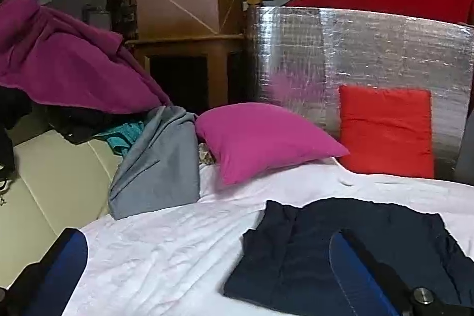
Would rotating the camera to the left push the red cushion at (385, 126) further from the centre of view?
yes

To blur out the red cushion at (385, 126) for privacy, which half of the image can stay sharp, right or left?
left

